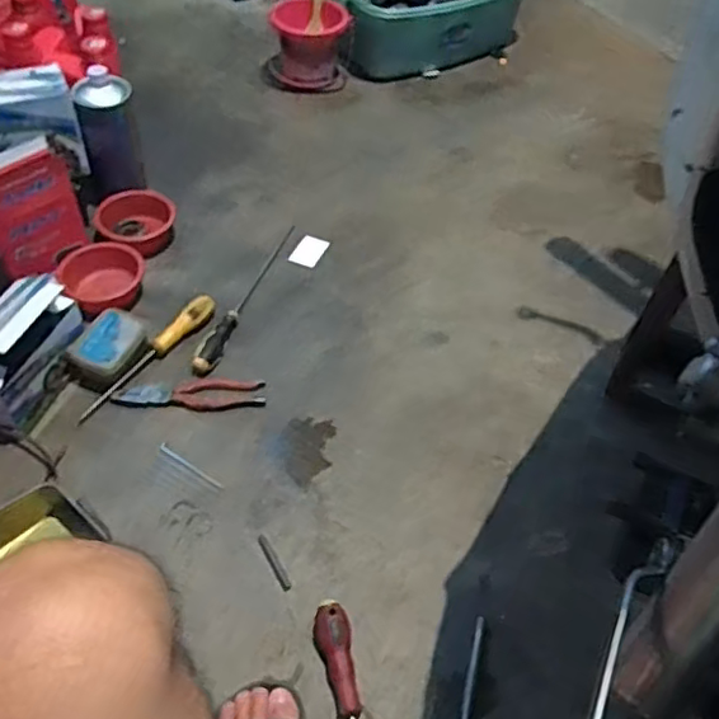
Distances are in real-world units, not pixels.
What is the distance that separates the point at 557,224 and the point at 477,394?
1.476ft

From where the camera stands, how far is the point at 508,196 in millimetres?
1361

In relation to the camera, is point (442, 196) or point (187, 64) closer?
point (442, 196)

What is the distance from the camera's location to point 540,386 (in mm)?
1055

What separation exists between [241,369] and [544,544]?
47.7cm

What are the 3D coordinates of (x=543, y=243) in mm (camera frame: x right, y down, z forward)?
(328, -208, 1280)

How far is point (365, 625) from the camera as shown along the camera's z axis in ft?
2.66

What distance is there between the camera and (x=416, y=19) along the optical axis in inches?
60.07

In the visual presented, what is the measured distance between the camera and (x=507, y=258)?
4.083 feet

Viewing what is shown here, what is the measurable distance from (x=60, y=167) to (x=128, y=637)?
0.86m

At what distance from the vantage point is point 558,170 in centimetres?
144.4

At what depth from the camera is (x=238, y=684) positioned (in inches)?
29.37

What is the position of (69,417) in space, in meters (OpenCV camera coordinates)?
(-0.391, 0.078, 0.964)

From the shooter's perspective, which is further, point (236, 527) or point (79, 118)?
point (79, 118)

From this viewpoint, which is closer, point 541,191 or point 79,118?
point 79,118

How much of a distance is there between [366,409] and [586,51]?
1237 mm

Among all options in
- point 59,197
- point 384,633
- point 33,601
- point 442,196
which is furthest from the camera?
point 442,196

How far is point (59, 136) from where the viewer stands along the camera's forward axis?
1.09 metres

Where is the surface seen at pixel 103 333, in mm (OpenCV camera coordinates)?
(-358, -36, 1003)

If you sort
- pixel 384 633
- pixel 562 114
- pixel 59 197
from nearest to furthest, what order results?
pixel 384 633 → pixel 59 197 → pixel 562 114

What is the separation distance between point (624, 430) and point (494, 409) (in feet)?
0.58

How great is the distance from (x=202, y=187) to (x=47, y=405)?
52.0cm

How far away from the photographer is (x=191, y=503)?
897 millimetres
